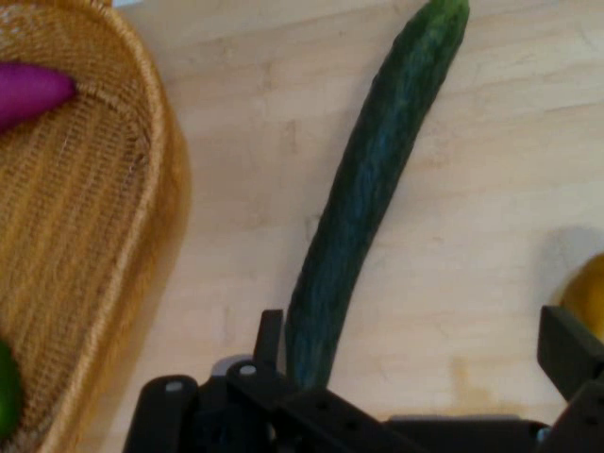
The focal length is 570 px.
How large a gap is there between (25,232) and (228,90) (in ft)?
0.576

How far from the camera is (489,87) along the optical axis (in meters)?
0.371

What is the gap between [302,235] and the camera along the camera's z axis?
37.4cm

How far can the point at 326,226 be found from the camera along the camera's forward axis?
341mm

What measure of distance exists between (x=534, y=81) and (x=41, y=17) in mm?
332

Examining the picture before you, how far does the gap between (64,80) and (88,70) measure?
0.019 meters

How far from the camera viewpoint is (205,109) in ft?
1.358

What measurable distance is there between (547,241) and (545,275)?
0.067 ft

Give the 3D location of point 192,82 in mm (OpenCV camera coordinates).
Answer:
(-81, -106, 422)

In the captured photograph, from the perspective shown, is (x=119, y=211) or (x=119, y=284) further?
(x=119, y=211)

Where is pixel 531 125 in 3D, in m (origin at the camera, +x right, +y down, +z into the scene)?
(0.143, -0.063, 0.359)

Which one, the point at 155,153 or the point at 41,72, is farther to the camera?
the point at 41,72

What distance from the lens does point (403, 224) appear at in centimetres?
36.1

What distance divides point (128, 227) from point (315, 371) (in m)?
0.164

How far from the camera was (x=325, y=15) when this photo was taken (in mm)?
412

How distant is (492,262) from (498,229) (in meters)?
0.021

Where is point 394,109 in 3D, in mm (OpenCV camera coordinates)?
(55, -70, 341)

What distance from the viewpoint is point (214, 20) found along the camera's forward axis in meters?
0.431

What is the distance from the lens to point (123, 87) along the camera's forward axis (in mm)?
408

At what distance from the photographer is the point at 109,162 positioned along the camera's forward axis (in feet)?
1.328
